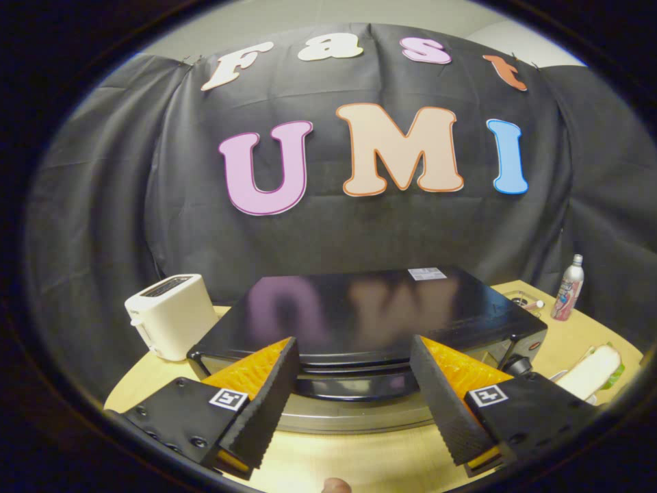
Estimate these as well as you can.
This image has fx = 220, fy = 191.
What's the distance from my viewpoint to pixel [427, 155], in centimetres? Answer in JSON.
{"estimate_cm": 54.2}

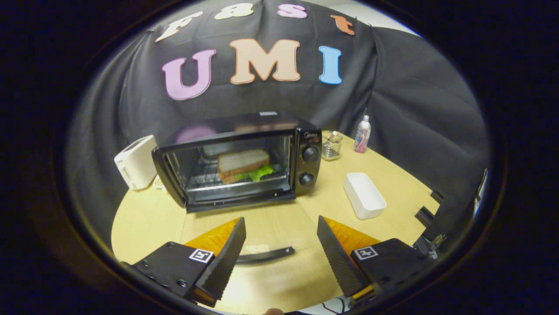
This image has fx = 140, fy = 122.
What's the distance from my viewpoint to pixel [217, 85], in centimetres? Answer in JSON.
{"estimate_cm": 53.2}

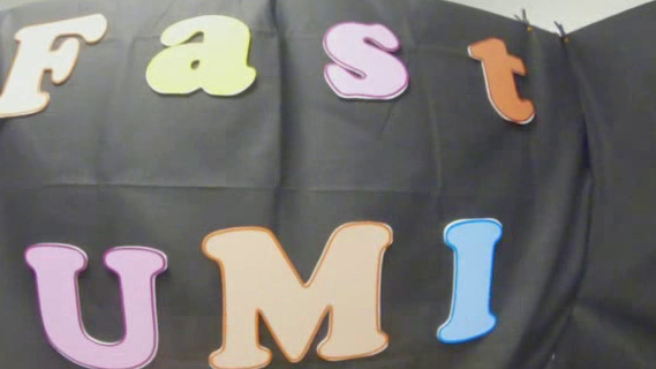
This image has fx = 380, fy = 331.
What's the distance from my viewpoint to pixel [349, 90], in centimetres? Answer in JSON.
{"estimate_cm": 78.6}

